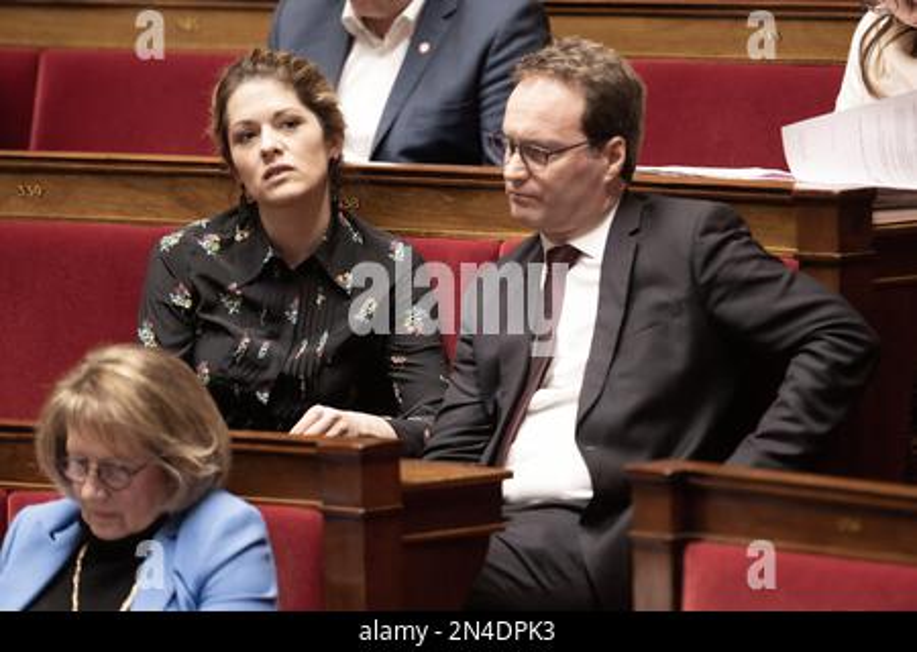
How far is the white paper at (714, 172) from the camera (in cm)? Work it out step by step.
Endpoints: (636, 171), (790, 174)
True size ≈ 19.6 cm
Size in the image = sqrt((790 - 636)^2 + (174 - 171)^2) = 154 px
Focal length ≈ 7740 px
Distance = focal length * true size / size in the image = 7740 * 19.6 / 154 = 985.1 cm
